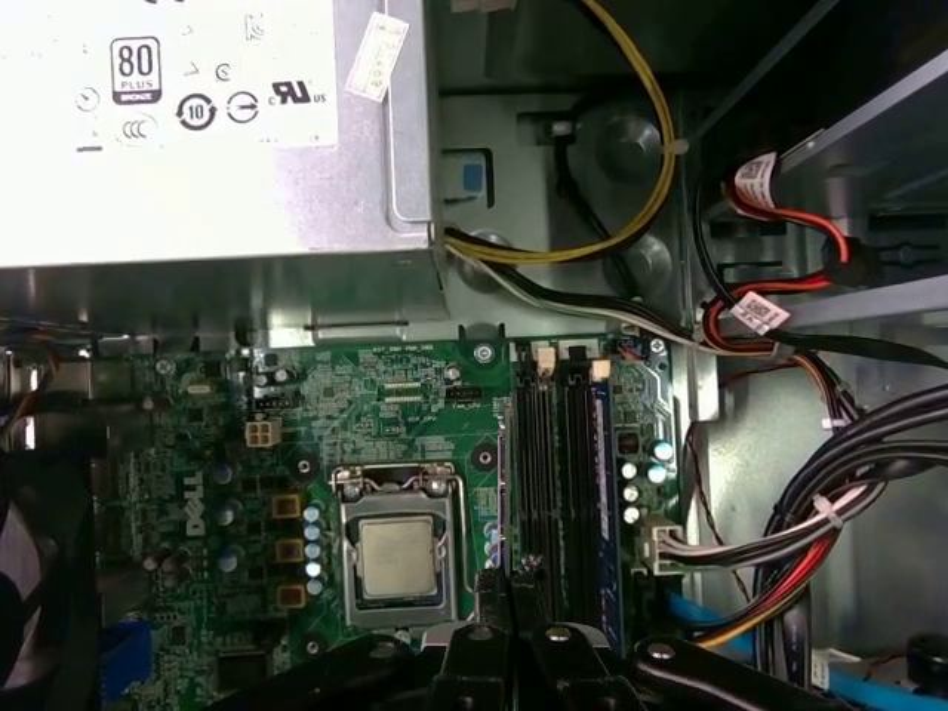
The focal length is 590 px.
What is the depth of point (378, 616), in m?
0.238
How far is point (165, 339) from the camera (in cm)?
24.7
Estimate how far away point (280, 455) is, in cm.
24.3
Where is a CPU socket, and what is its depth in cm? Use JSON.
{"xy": [396, 510], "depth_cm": 23.8}
